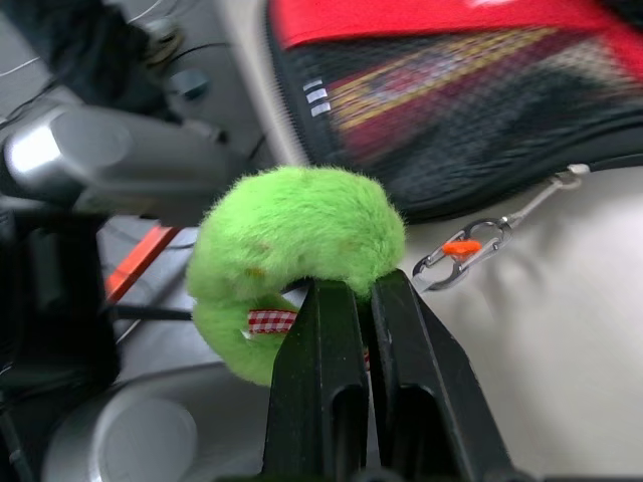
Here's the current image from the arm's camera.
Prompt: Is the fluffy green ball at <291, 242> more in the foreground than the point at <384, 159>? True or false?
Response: true

